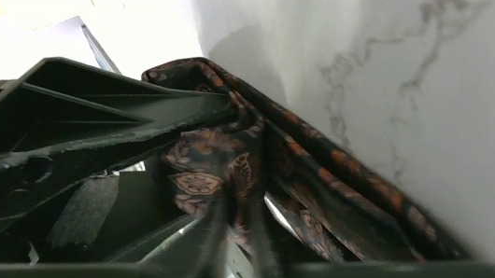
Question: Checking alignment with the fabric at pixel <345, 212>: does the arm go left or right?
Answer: That's right.

